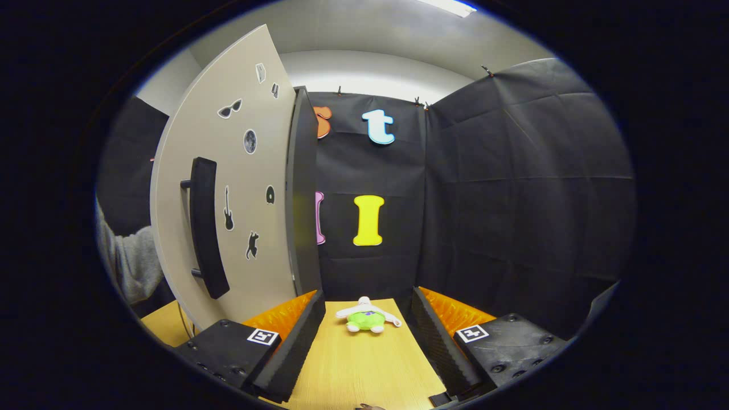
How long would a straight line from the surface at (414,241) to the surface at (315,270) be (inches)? Somewhere around 24.4in.
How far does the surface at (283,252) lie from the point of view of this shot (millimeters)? Depth: 376mm.
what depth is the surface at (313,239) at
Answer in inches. Close to 24.9in.
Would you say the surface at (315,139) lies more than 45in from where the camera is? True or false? False
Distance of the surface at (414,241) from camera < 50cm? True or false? False
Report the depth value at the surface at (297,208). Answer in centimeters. 44.3cm from the camera.
